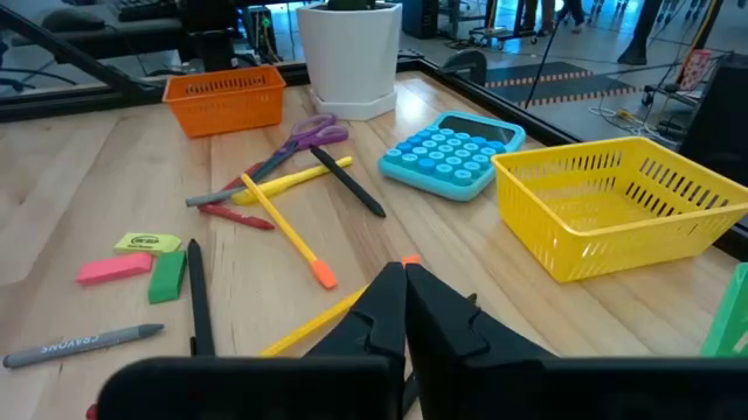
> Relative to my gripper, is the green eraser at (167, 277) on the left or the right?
Left
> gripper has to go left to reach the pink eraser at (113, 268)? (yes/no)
Yes
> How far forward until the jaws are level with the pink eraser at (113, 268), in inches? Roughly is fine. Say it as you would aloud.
Six inches
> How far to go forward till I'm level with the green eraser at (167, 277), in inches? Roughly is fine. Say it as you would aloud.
Six inches
